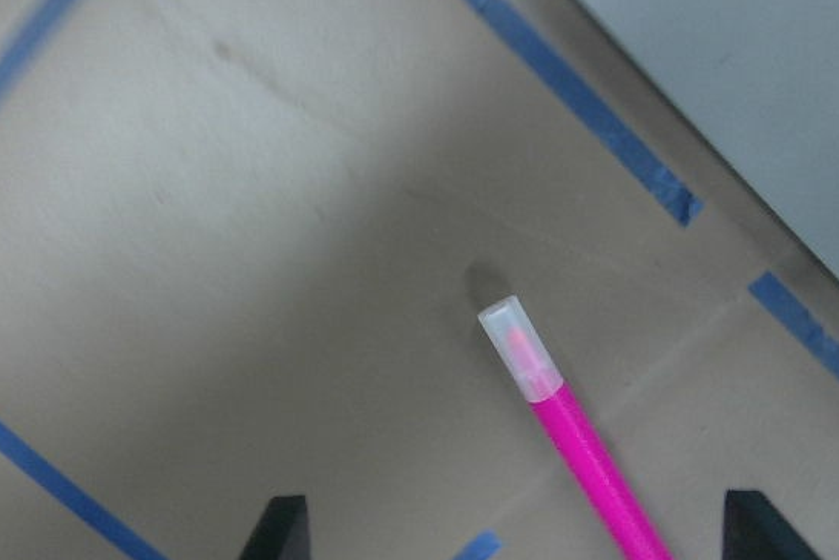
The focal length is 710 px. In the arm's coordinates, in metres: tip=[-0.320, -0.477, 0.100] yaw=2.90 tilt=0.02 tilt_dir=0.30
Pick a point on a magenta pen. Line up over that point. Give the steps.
Magenta pen: at (505, 321)
Spot straight below the gripper: (498, 377)
Offset right in the image ≈ 0.003 m
Offset up in the image ≈ 0.022 m
Image right, in the arm's axes = (cos(yaw), sin(yaw)) = (cos(2.90), sin(2.90)) = (-0.971, 0.239)
Image up, in the arm's axes = (-sin(yaw), cos(yaw)) = (-0.239, -0.971)
Move = offset right × image right + offset up × image up = 0.003 × (-0.971, 0.239) + 0.022 × (-0.239, -0.971) = (-0.008, -0.021) m
New position = tip + move = (-0.320, -0.477) + (-0.008, -0.021) = (-0.328, -0.498) m
Length of the move = √((-0.008)² + (-0.021)²) = 0.022 m
Already lined up (within 0.02 m)? 0.022 ≥ 0.02, so no
